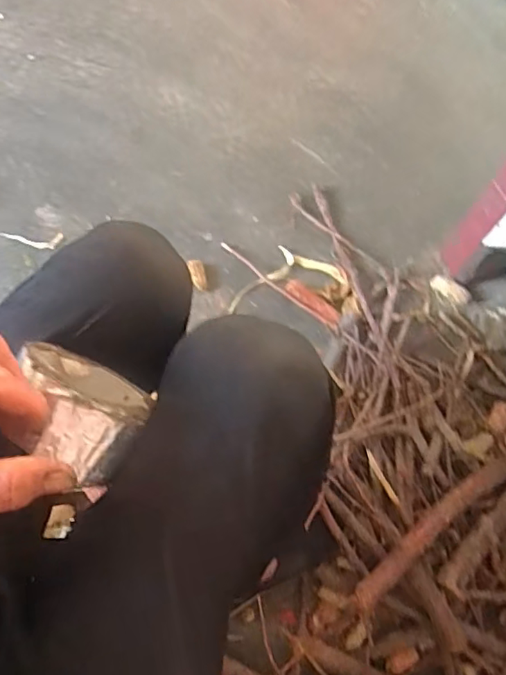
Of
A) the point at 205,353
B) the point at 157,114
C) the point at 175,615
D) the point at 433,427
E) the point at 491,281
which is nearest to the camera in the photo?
the point at 175,615

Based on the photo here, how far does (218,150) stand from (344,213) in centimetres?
27.0

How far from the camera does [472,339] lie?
94.4 cm

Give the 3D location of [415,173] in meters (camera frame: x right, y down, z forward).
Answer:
(0.302, -0.303, 1.059)

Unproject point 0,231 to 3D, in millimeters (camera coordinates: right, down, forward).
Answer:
(-451, -187, 991)

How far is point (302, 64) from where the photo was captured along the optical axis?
117.8 centimetres

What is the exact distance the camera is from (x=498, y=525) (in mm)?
790

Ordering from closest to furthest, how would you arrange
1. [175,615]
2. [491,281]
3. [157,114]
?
[175,615]
[491,281]
[157,114]

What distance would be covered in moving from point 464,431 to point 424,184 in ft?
1.498

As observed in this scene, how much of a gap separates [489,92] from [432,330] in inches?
19.46

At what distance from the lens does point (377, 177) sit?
1072 mm

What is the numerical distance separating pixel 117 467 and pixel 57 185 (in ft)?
2.680

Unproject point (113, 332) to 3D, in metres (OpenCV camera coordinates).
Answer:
(-0.109, -0.003, 0.432)

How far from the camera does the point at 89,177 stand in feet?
3.447

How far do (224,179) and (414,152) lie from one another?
14.33 inches

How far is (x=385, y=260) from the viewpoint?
101.9 cm

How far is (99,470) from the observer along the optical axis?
340 millimetres

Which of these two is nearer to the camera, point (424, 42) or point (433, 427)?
point (433, 427)

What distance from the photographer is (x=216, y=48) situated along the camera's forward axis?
1.156 metres

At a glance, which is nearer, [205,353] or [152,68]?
[205,353]

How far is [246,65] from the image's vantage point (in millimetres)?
1157

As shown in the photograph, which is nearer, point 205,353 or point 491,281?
point 205,353

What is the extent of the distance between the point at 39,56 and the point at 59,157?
0.245 meters
